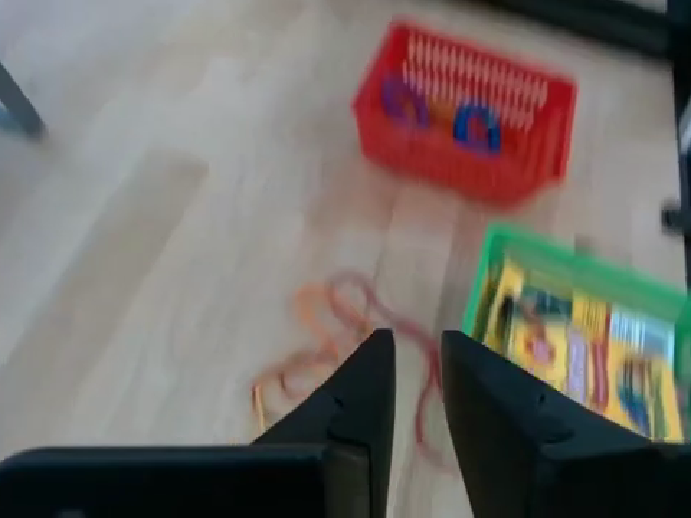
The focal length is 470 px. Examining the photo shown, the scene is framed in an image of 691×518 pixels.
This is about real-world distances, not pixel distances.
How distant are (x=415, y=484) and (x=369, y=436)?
0.740ft

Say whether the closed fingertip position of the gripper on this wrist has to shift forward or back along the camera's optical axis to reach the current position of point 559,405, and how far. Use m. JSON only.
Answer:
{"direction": "back", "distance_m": 0.042}

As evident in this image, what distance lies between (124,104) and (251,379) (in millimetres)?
239

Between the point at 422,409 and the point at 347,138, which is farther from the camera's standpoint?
the point at 347,138

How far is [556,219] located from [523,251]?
9.6 cm

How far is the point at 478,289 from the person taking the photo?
0.260m

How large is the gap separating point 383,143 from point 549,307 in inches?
6.17

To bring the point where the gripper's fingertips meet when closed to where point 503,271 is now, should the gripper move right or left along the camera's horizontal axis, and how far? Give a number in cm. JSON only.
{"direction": "right", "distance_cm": 8.1}

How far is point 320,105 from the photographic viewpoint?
0.387m

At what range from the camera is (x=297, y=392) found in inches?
10.94

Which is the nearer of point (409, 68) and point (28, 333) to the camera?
point (28, 333)

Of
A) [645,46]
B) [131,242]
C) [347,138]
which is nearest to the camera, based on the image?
[131,242]

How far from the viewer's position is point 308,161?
359 mm

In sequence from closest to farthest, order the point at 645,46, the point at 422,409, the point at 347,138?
the point at 422,409 → the point at 347,138 → the point at 645,46

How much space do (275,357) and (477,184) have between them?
0.183 metres

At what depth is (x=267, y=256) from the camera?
31.8cm

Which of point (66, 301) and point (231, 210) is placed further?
point (231, 210)

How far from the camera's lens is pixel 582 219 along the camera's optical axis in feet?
1.171

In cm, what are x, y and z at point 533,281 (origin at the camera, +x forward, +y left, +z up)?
(28.7, -11.9, -1.4)

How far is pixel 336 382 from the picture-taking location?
7.8cm

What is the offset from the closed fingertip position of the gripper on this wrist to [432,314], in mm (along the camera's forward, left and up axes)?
(200, -41, -17)

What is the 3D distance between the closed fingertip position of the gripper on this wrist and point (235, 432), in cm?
19.1

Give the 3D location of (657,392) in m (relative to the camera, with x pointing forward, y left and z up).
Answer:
(0.237, -0.167, -0.072)

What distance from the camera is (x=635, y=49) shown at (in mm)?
456

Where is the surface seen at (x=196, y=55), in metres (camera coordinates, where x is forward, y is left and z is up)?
(0.401, 0.125, 0.172)

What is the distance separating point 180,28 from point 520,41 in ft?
1.047

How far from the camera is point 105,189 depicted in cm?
33.2
